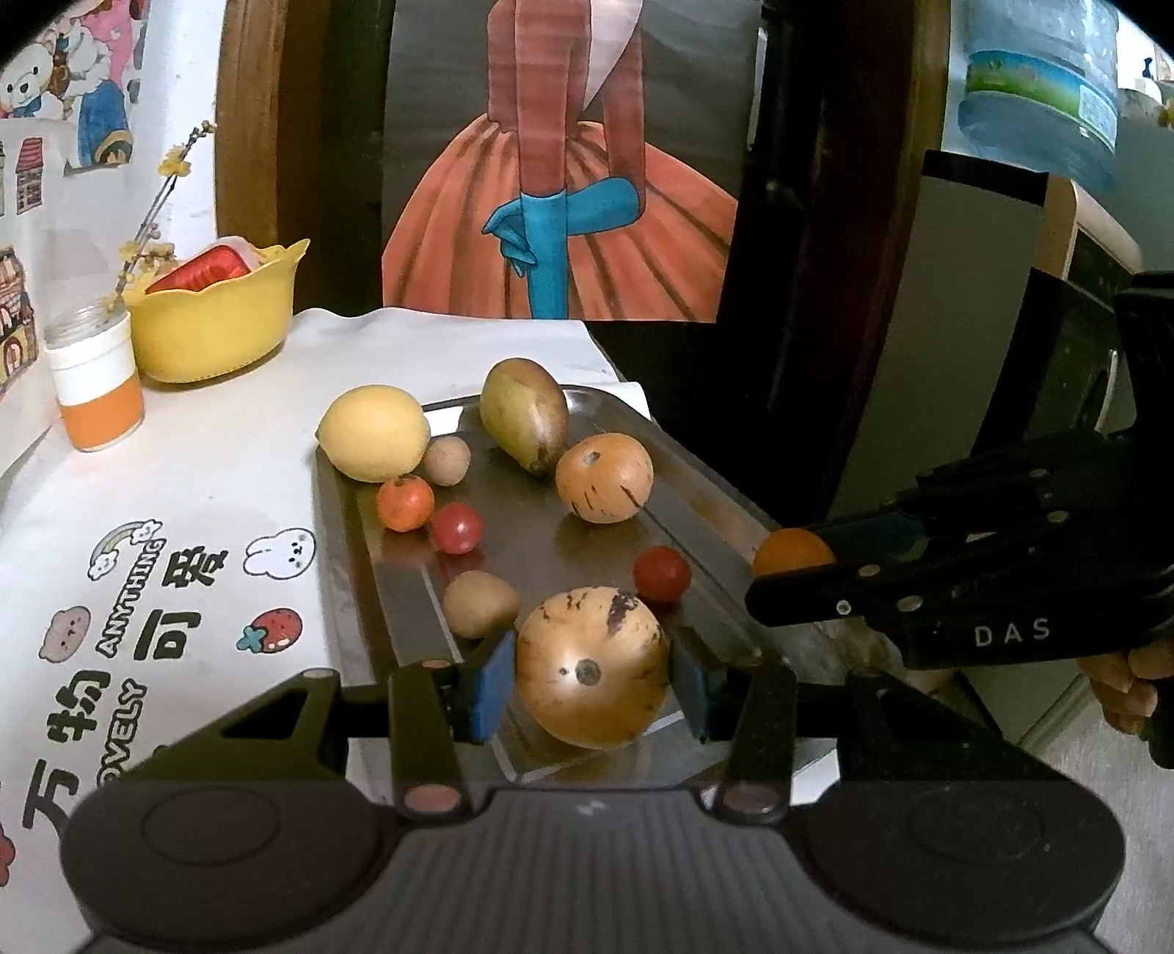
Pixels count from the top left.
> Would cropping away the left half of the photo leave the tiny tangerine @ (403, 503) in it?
no
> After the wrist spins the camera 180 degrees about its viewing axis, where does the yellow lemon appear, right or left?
right
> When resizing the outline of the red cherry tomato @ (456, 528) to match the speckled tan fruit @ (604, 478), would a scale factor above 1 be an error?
no
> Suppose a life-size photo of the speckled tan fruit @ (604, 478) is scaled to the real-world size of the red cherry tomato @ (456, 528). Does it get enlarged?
no
